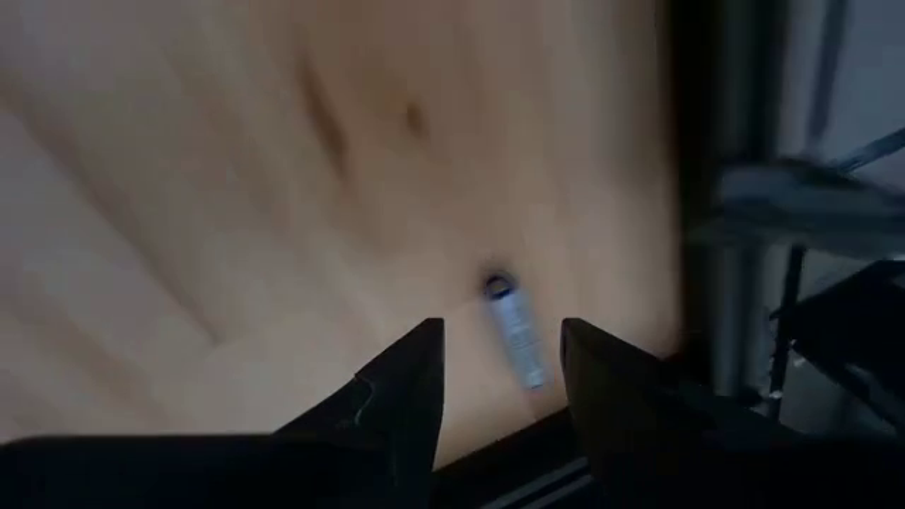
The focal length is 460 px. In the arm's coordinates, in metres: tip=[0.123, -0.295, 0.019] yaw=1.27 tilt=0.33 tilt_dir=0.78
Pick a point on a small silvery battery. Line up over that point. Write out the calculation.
Small silvery battery: at (516, 330)
Going straight down, the gripper lands at: (465, 277)
Offset right in the image ~ 0.016 m
Offset up in the image ~ -0.021 m
Image right, in the arm's axes = (cos(yaw), sin(yaw)) = (cos(1.27), sin(1.27)) = (0.296, 0.955)
Image up, in the arm's axes = (-sin(yaw), cos(yaw)) = (-0.955, 0.296)
Move = offset right * image right + offset up * image up = 0.016 * (0.296, 0.955) + (-0.021) * (-0.955, 0.296) = (0.025, 0.009) m
Target = tip + move = (0.123, -0.295) + (0.025, 0.009) = (0.148, -0.286) m
Length of the move = sqrt(0.025**2 + 0.009**2) = 0.027 m
Lined up already (within 0.02 m)? 0.027 >= 0.02, so no
